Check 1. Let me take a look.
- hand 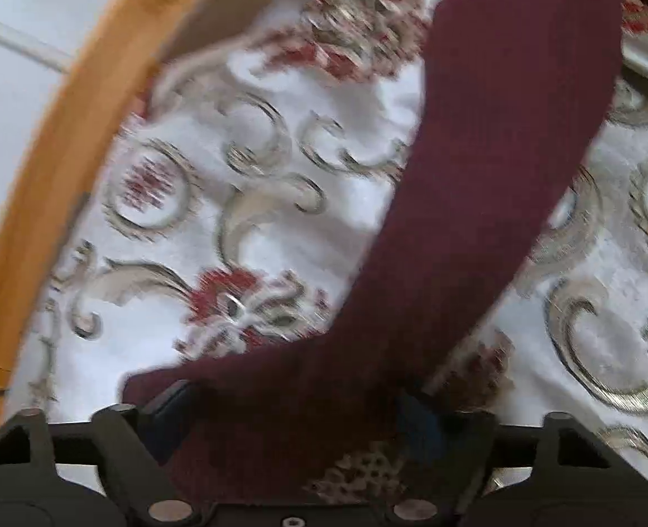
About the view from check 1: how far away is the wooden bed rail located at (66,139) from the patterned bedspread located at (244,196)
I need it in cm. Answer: about 17.3 cm
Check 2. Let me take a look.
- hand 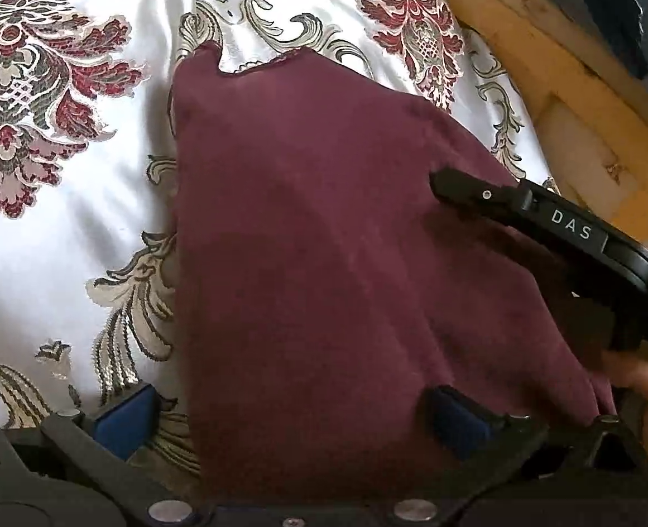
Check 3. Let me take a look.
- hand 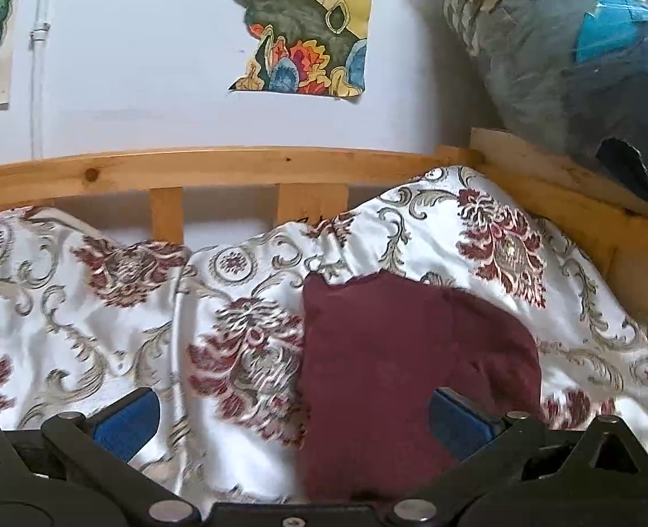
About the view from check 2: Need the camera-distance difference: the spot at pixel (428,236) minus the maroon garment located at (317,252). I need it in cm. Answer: about 4.3 cm
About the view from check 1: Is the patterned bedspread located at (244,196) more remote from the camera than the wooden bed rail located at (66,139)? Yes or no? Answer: no
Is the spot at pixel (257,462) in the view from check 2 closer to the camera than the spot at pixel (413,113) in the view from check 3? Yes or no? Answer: yes
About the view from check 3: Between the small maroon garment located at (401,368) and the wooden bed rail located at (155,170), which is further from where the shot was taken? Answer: the wooden bed rail
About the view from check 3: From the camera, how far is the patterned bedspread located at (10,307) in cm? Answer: about 36.9 cm
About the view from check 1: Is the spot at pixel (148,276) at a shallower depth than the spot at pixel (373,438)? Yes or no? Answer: no
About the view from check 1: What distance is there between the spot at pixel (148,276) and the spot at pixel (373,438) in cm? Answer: about 14.7 cm
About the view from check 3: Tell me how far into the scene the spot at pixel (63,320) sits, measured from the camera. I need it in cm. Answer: about 40.8 cm
